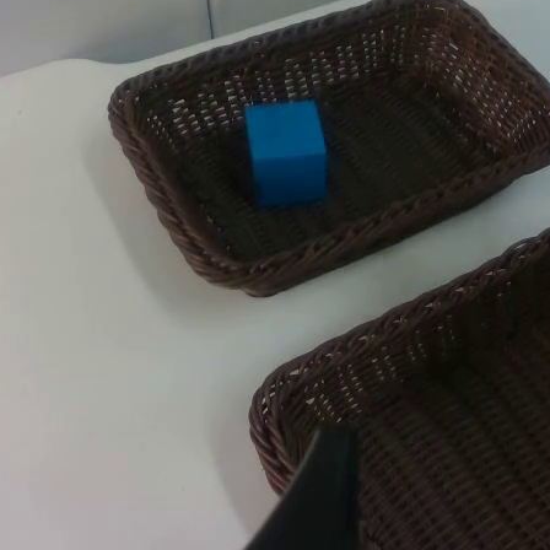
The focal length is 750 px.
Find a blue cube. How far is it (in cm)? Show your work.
Location: (285, 131)
Endpoints: (281, 104), (294, 202)
Size in the image = sqrt((294 - 281)^2 + (202 - 104)^2) = 99 px
Real size: about 6.8 cm
Distance from the camera = focal length * real size / size in the image = 750 * 6.8 / 99 = 51.5 cm
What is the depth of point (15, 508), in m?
0.42
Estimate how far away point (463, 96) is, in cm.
60.2
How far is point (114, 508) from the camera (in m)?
0.43
